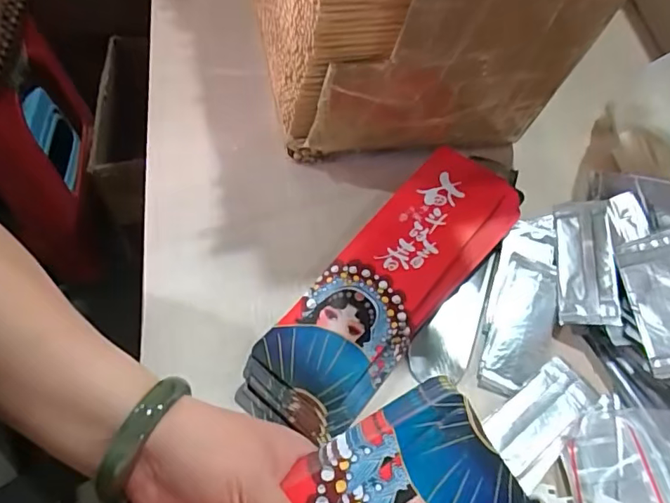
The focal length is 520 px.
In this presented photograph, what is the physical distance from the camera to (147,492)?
0.875 feet

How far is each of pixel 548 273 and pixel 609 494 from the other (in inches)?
7.13

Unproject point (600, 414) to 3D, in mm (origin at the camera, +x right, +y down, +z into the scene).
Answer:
(212, 130, 418)

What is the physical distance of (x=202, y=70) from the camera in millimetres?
548

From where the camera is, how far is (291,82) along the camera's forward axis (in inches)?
17.54

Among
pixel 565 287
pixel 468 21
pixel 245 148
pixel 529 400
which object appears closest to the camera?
pixel 468 21

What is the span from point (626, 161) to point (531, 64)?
174 mm

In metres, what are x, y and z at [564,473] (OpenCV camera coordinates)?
(0.172, 0.167, 0.393)

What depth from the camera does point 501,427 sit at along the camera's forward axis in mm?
404

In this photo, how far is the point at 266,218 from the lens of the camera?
0.483 m

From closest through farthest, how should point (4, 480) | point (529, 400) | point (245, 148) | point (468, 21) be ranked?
1. point (4, 480)
2. point (468, 21)
3. point (529, 400)
4. point (245, 148)

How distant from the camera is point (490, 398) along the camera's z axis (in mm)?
418

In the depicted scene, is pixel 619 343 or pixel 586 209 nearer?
pixel 619 343

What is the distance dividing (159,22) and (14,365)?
42.9 cm

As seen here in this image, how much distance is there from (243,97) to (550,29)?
30.2cm

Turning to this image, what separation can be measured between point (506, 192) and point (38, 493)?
42.6 cm

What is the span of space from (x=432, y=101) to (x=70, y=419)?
35.5 centimetres

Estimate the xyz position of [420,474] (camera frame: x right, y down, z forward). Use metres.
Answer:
(0.049, 0.128, 0.299)

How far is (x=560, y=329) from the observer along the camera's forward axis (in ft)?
1.475

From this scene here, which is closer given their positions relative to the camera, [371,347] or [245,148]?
[371,347]

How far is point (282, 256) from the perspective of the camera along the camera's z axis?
1.527ft

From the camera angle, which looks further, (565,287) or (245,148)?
(245,148)

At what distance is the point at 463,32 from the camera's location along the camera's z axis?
0.386 meters
